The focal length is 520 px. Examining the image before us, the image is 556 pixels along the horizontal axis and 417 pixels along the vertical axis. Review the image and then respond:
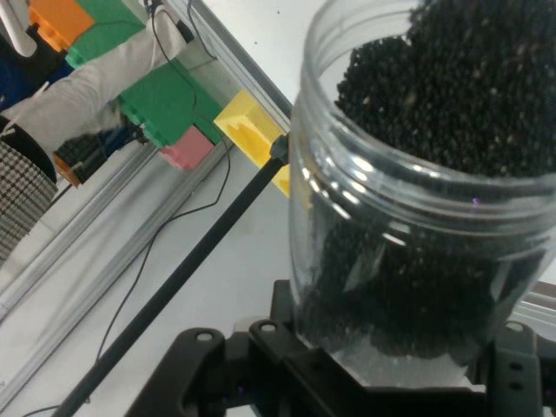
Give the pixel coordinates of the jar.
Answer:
(417,217)

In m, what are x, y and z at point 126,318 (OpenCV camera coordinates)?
(-0.550, 0.400, 1.916)

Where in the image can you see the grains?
(443, 96)

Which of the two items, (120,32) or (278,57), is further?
(120,32)

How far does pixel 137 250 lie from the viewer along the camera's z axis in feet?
7.262

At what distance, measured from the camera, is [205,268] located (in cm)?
169.5

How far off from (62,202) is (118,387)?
6.669 feet

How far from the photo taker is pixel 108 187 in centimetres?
311.8

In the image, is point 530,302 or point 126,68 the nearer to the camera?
point 530,302

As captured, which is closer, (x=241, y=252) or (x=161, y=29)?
(x=241, y=252)

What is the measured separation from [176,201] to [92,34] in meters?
0.744

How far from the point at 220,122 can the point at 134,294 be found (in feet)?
4.092

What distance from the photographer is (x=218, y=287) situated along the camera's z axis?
5.151 feet

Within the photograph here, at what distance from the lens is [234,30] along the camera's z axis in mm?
614

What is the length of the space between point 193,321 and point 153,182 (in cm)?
139.3

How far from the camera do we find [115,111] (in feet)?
7.143

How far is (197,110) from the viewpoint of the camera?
2.311 m

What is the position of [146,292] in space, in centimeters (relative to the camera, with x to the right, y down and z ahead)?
(-49.0, 31.3, 196.1)

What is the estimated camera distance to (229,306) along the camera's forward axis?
4.837 feet
